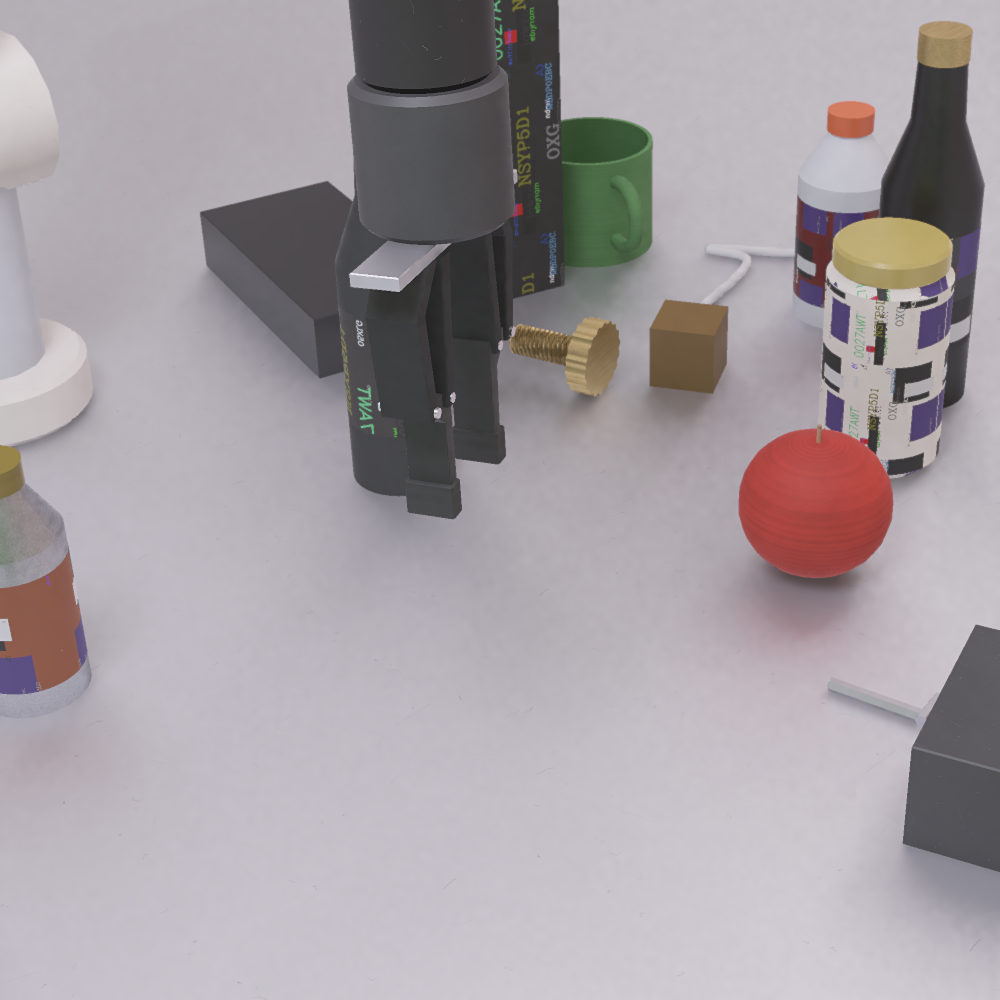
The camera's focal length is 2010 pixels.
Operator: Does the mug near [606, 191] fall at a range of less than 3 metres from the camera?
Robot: Yes
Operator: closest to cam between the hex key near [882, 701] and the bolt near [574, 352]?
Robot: The hex key
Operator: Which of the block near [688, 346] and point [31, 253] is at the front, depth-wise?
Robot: The block near [688, 346]
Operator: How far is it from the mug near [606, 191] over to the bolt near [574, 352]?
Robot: Roughly 0.20 metres
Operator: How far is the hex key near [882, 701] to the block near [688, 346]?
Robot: Roughly 0.33 metres
